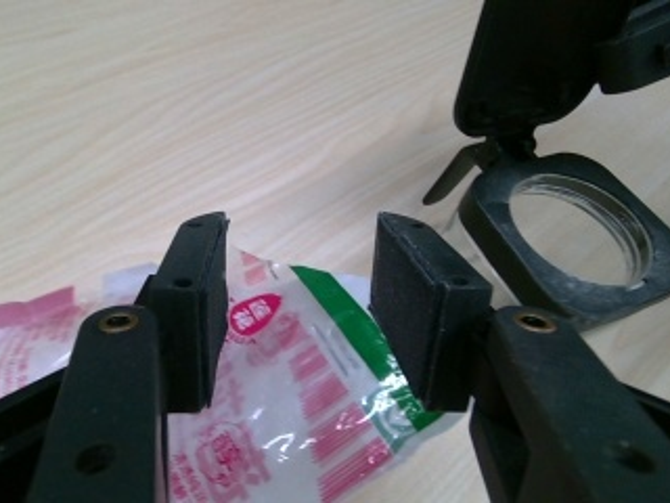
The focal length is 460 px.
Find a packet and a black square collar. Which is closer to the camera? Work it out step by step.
Packet: pixel (300, 386), depth ≈ 15.7 cm
Black square collar: pixel (499, 225), depth ≈ 17.8 cm
Compare the depths: 15.7 < 17.8
Closer: packet
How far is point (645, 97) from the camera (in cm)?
38.8
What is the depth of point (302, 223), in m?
0.274
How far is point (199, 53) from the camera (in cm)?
36.3
